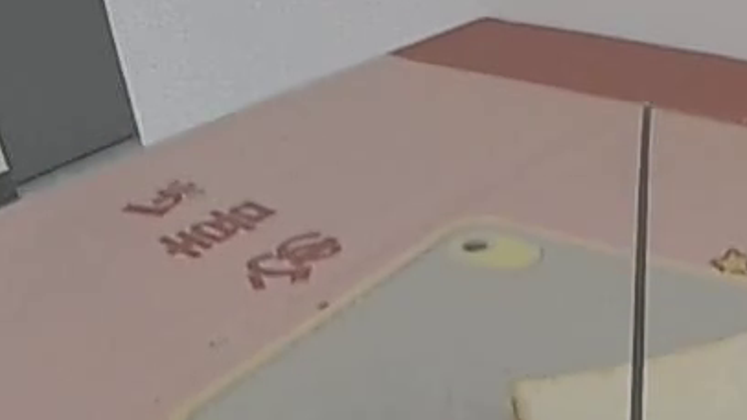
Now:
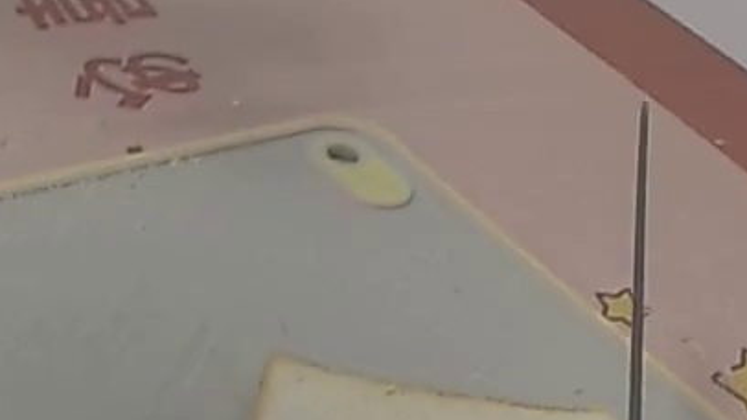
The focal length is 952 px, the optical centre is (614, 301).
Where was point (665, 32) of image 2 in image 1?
[662, 58]
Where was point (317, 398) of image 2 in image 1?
[557, 394]
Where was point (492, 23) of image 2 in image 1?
[527, 110]
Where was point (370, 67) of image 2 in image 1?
[457, 180]
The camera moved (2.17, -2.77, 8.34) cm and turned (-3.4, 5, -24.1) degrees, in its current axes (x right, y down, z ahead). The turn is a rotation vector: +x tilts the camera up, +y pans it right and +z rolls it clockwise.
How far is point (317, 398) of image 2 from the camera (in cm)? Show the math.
In image 1: (557, 394)
Lens distortion: too large to triangulate
Estimated depth ≈ 23.4 cm
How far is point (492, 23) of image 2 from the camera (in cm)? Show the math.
In image 1: (527, 110)
Lens distortion: too large to triangulate
Estimated depth ≈ 49.7 cm
